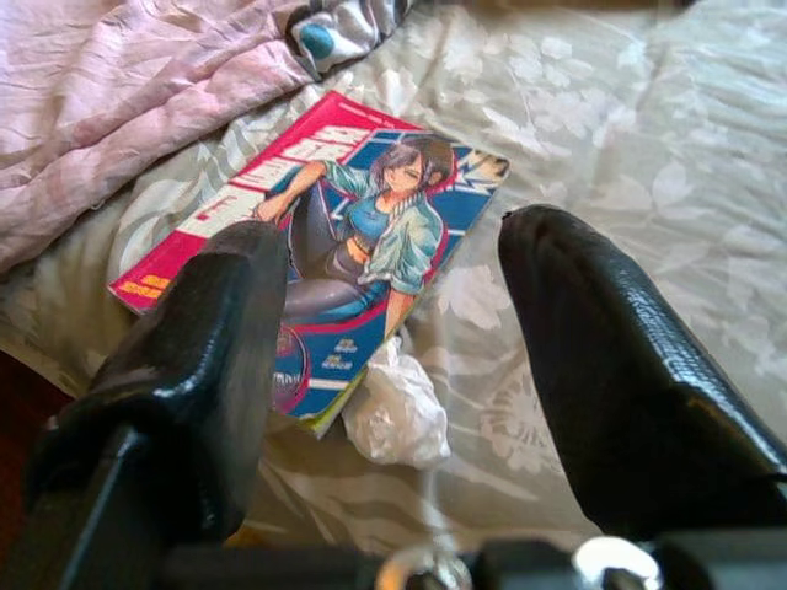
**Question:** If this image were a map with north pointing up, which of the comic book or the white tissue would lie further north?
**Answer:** The comic book.

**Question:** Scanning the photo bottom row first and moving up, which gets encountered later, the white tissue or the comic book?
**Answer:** The comic book.

